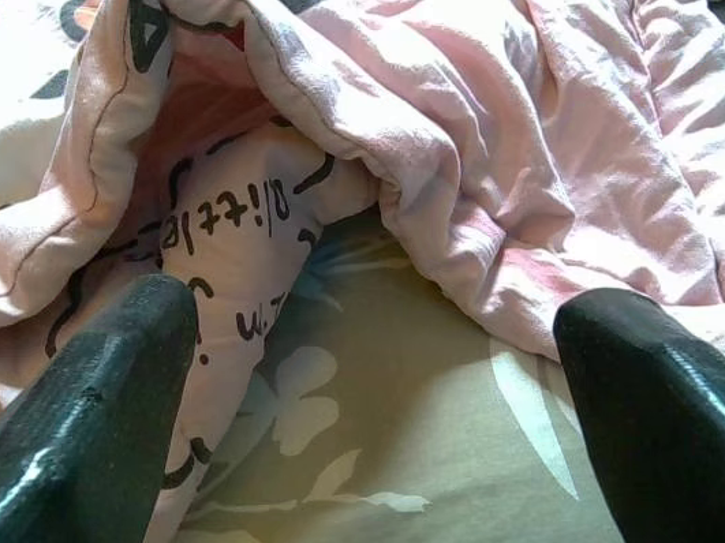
- point [422, 93] distance from viewpoint: 7.8 inches.
- depth at point [98, 456]: 2.3 inches.
- front-most of point [302, 336], point [649, 318]: Point [649, 318].
- depth at point [408, 27]: 8.6 inches.
- point [302, 336] distance from point [98, 456]: 6.2 inches.
- distance from camera to point [410, 418]: 7.9 inches.
- point [500, 47] depth estimate: 8.9 inches.
